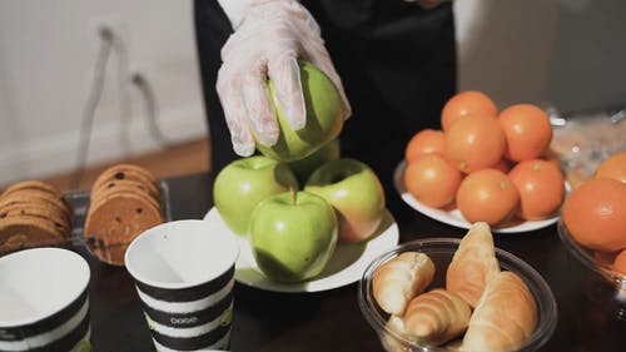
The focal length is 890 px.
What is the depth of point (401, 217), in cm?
94.6
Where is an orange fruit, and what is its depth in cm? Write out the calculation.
Pixel: (487, 197)
Edge pixels: (456, 197), (518, 198)
Size in pixels = sqrt((518 - 456)**2 + (198 - 197)**2) = 62 px
Actual size ~ 6.2 cm
Distance from the camera = focal length * actual size / size in pixels = 890 * 6.2 / 62 = 89.0 cm
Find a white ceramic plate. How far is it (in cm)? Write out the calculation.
Pixel: (334, 269)
Edge pixels: (237, 264), (397, 242)
Size in pixels = sqrt((397 - 237)**2 + (264 - 242)**2) = 162 px
Actual size ~ 15.6 cm
Distance from the camera = focal length * actual size / size in pixels = 890 * 15.6 / 162 = 85.7 cm
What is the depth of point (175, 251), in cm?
73.6
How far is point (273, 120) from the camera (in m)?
0.811
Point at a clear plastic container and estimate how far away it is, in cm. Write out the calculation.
Pixel: (441, 263)
Edge pixels: (358, 291), (554, 298)
Size in pixels = sqrt((554 - 358)**2 + (298 - 291)**2) = 196 px
Actual size ~ 16.5 cm
Distance from the camera = focal length * actual size / size in pixels = 890 * 16.5 / 196 = 74.9 cm
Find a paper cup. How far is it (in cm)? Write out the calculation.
Pixel: (185, 283)
Edge pixels: (174, 222), (197, 350)
Size in pixels = sqrt((197 - 174)**2 + (350 - 222)**2) = 130 px
Actual size ~ 10.3 cm
Distance from the camera = focal length * actual size / size in pixels = 890 * 10.3 / 130 = 70.5 cm
